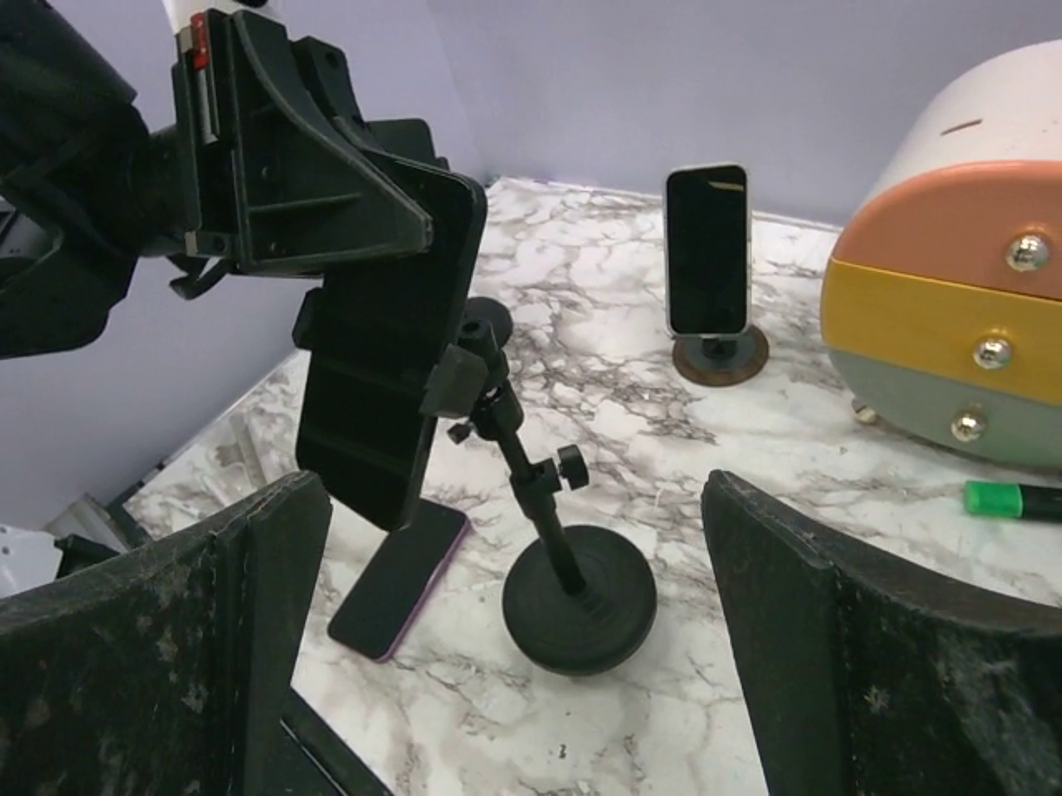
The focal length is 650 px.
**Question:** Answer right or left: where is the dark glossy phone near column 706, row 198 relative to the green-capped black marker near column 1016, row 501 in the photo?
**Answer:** left

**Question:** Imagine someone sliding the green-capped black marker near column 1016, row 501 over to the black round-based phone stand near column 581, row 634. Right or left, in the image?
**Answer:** left

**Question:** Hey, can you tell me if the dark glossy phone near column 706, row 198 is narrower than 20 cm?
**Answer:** yep

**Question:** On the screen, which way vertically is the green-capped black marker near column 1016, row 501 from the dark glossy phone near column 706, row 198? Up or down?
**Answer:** down

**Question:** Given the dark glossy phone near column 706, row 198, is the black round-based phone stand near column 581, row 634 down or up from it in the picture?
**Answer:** down

